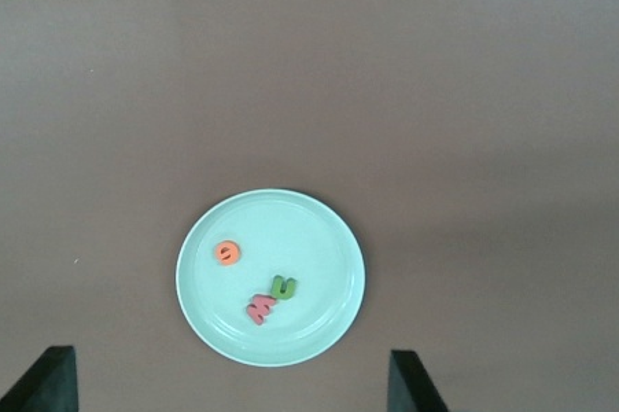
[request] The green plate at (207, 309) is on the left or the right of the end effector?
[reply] left
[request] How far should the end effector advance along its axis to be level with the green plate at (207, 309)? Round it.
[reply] 40 cm
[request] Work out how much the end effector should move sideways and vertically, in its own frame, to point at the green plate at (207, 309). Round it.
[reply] 6 cm left and 14 cm down
